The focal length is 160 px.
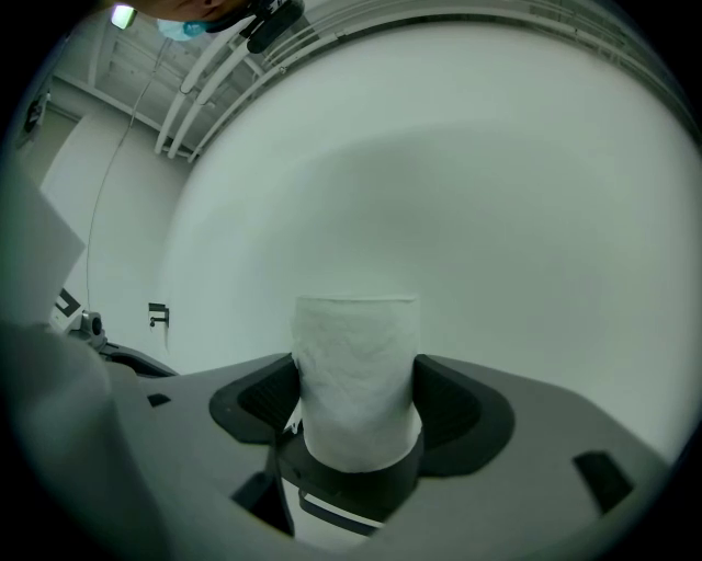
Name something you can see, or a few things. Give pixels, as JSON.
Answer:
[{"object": "dark holder", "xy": [348, 481]}]

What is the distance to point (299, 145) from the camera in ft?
0.823

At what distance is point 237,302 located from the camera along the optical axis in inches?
10.08

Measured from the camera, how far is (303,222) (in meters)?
0.207

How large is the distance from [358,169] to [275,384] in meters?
0.221

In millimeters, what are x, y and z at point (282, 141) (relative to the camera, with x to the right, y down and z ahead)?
(-153, -296, 284)

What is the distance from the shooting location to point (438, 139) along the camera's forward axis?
0.466 ft

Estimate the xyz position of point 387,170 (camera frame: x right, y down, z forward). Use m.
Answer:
(0.039, -0.120, 0.164)

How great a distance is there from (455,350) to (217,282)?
0.426 m

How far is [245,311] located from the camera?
9.52 inches

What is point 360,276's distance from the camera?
0.160 metres

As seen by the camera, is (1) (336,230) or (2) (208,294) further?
(2) (208,294)

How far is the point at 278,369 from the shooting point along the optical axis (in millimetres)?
65

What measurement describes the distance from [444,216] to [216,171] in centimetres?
80.5

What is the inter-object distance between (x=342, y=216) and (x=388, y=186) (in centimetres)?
6.0

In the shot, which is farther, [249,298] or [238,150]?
[238,150]

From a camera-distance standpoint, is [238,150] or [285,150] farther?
[238,150]

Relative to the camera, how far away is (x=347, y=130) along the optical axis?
0.670 ft
